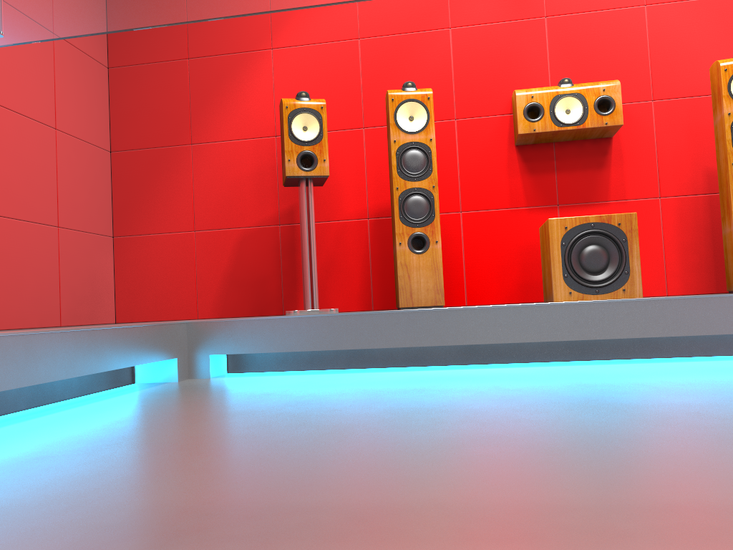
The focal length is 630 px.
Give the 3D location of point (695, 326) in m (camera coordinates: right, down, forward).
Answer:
(1.26, 0.20, 2.43)

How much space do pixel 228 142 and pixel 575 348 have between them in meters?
2.17

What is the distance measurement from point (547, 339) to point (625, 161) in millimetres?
1273

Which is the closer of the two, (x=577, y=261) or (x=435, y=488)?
(x=435, y=488)

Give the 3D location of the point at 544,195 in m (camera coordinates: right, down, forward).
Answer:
(0.93, -0.42, 3.31)

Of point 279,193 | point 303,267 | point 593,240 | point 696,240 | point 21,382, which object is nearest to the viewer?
point 21,382

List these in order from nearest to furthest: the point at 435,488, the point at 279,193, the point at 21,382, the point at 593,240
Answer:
the point at 435,488 → the point at 21,382 → the point at 593,240 → the point at 279,193

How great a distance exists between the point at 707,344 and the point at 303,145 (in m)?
1.94

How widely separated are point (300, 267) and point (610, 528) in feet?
9.38

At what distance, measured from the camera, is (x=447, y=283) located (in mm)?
3368

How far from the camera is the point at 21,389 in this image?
2009mm

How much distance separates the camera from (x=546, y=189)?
3308 mm

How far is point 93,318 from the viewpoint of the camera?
136 inches

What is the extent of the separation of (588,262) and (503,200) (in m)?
0.78

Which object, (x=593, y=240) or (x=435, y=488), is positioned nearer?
(x=435, y=488)

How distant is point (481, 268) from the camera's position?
334 cm

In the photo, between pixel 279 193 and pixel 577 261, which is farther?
pixel 279 193

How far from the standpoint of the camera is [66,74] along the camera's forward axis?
3.34m

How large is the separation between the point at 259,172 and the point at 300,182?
2.11 feet

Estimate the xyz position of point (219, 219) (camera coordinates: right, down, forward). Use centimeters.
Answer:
(-83, -31, 358)

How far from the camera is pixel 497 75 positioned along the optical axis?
11.1 ft

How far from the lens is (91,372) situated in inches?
80.6

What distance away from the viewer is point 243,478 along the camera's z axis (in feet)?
3.42
